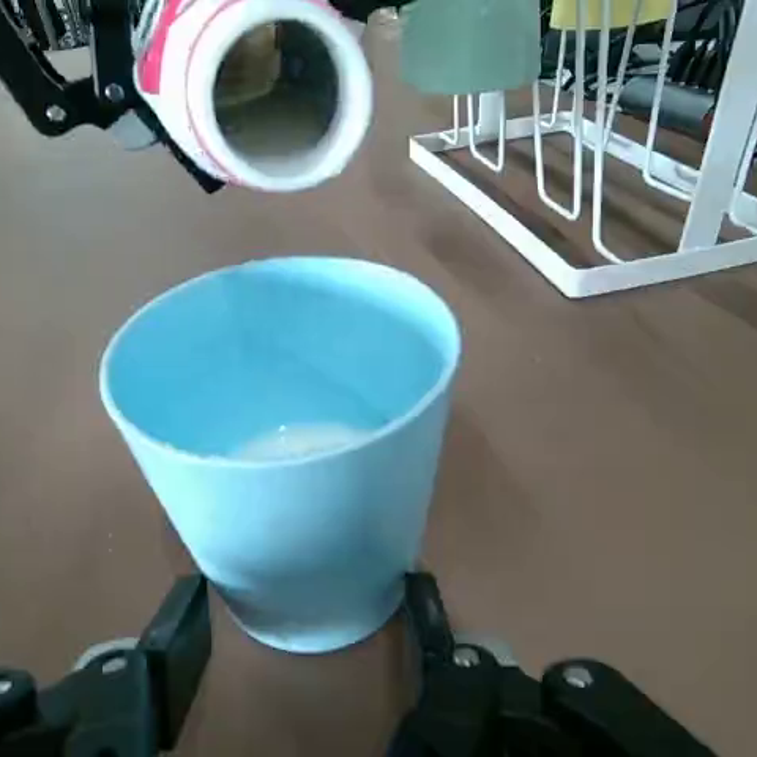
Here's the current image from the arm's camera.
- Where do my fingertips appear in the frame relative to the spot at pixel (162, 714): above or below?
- Above
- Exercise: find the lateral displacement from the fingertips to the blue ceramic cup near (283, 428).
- Left 0.9 cm
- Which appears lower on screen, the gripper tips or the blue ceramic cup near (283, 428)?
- The gripper tips
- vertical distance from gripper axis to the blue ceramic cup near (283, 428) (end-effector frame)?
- Up 3.9 cm
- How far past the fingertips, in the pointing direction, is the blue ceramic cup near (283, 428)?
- 2.2 cm
